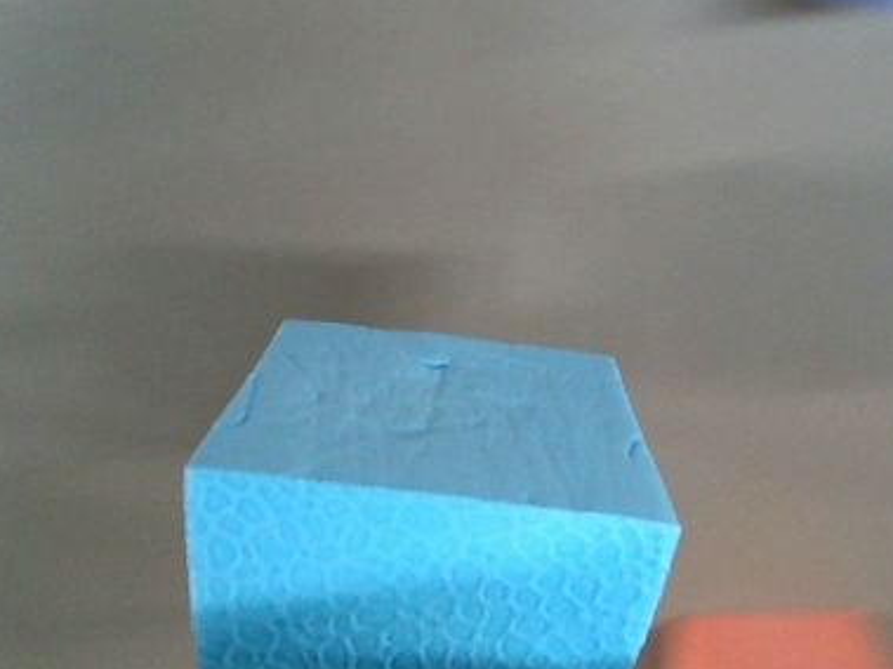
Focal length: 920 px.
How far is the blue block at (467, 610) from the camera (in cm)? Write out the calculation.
True span ≈ 5.6 cm
Edges: (192, 582), (647, 629)
Span in the image = sqrt((647 - 192)^2 + (629 - 582)^2) = 457 px
Distance from the camera = focal length * true span / span in the image = 920 * 5.6 / 457 = 11.3 cm
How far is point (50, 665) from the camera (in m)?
0.330
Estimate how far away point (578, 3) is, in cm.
22.7
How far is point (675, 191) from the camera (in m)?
0.249
